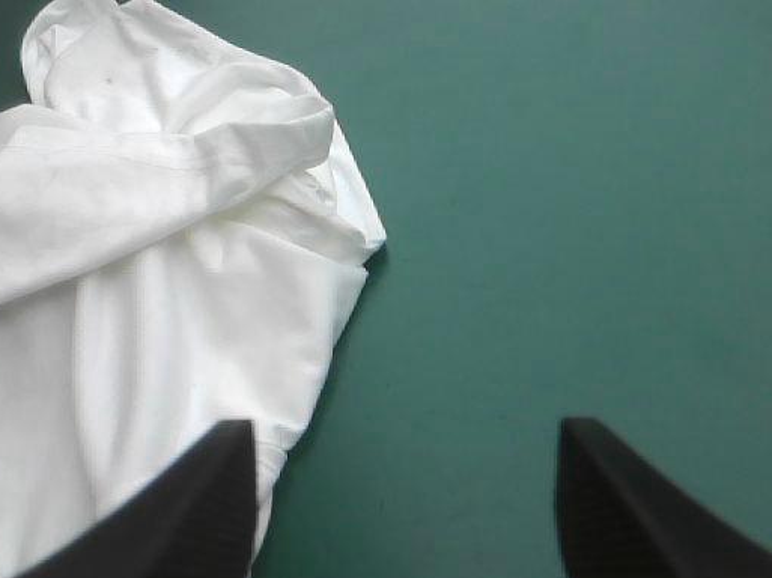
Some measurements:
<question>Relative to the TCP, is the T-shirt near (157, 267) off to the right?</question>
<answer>No.</answer>
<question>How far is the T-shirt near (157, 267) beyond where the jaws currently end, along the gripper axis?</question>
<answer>28.3 centimeters.</answer>
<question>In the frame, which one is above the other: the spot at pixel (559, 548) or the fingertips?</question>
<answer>The fingertips.</answer>
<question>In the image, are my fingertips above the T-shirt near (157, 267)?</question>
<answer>No.</answer>
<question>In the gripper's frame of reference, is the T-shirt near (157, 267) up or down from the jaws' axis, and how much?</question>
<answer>6.9 centimeters down.</answer>
